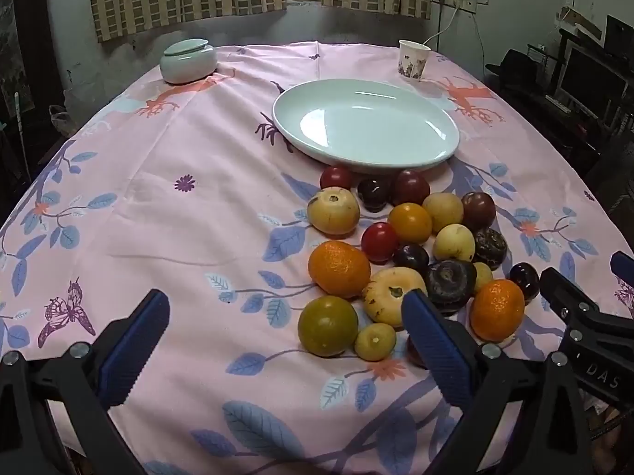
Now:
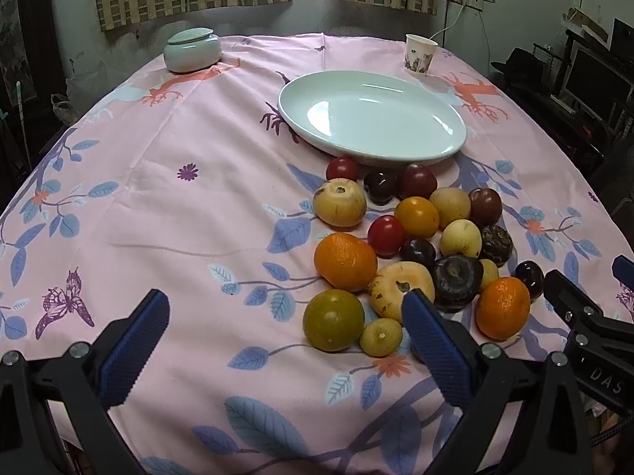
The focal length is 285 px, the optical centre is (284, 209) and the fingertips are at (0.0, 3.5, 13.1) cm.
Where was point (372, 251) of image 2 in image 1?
[365, 258]
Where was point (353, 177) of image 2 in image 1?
[347, 185]
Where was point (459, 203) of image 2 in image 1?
[452, 208]
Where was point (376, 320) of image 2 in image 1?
[370, 325]
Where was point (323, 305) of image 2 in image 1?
[317, 311]
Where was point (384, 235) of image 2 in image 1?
[377, 241]
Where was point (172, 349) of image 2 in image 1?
[170, 355]
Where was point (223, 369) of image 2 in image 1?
[221, 375]
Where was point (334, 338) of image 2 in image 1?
[329, 343]
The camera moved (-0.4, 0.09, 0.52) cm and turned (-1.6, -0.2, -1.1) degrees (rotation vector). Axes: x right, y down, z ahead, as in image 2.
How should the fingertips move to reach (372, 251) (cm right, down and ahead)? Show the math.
Same point in image 1: (365, 258)
Lens distortion: small
With the camera's turn undone = (365, 258) rotated by (1.6, 0.2, 1.1) degrees = (365, 251)
Parallax in x = 365 − 372 = -7 px, too small to triangulate
Depth by eye ≈ 18.8 cm
Right of the camera ≈ 6.1 cm
Down from the camera ≈ 2.9 cm
Offset = (right, down, depth) − fingertips = (6.1, 2.9, 18.8) − (0.0, 3.5, 13.1) = (6.1, -0.6, 5.7) cm
If I closed now, would that point be between the fingertips? no
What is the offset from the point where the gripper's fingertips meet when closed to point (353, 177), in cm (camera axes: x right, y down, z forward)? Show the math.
Same point in image 1: (347, 185)
Lens distortion: small
With the camera's turn undone = (347, 185) rotated by (1.6, 0.2, 1.1) degrees = (349, 178)
Parallax in x = 349 − 353 = -4 px, too small to triangulate
Depth by eye ≈ 26.4 cm
Right of the camera ≈ 6.6 cm
Down from the camera ≈ -3.0 cm
Offset = (right, down, depth) − fingertips = (6.6, -3.0, 26.4) − (0.0, 3.5, 13.1) = (6.6, -6.5, 13.3) cm
If I closed now, would that point be between the fingertips? no
